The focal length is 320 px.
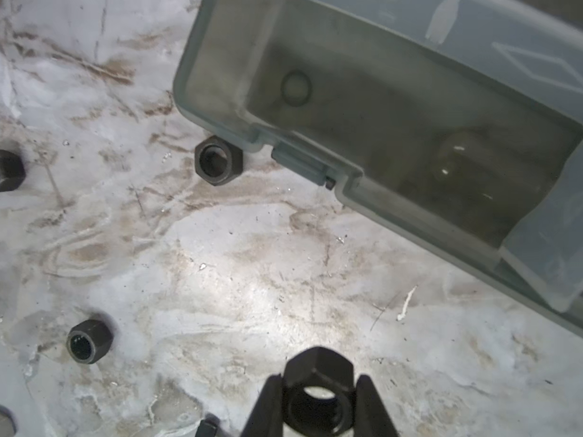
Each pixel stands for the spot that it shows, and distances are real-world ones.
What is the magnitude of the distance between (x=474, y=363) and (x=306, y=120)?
5.45 inches

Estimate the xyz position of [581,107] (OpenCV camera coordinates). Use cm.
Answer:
(10.6, -3.8, 10.6)

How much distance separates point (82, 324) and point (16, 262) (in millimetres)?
62

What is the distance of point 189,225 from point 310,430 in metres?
0.120

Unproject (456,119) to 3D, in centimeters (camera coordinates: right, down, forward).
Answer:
(7.3, -4.1, 13.4)

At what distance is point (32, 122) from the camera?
0.199m

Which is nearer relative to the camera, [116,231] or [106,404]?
[116,231]

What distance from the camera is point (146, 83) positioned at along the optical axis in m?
0.175

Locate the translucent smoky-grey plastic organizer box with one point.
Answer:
[210,91]

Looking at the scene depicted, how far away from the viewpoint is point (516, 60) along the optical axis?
0.332ft

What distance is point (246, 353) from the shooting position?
185 millimetres

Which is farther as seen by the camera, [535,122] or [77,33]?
[77,33]

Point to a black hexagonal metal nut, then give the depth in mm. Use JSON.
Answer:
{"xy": [317, 404], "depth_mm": 95}

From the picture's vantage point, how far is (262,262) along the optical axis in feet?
0.569

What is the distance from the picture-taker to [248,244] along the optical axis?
0.174m

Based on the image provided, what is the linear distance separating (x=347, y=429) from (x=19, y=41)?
24.6cm

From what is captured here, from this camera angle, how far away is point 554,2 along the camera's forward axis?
118mm

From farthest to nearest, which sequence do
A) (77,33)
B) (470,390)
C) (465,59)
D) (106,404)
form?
(106,404) → (77,33) → (470,390) → (465,59)

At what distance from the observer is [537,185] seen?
0.428 ft
